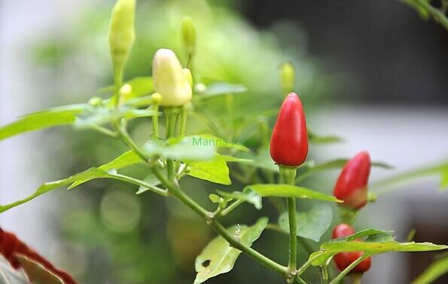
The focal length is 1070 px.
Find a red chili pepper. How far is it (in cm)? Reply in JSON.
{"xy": [290, 133], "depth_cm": 37.7}
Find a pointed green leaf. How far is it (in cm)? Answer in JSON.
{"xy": [291, 192], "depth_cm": 35.1}
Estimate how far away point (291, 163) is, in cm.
38.0
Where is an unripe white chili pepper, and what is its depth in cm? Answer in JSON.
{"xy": [170, 79], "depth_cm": 35.6}
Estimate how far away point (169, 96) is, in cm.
35.9
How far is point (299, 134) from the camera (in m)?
0.378
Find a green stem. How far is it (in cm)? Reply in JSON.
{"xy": [222, 228], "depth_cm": 37.3}
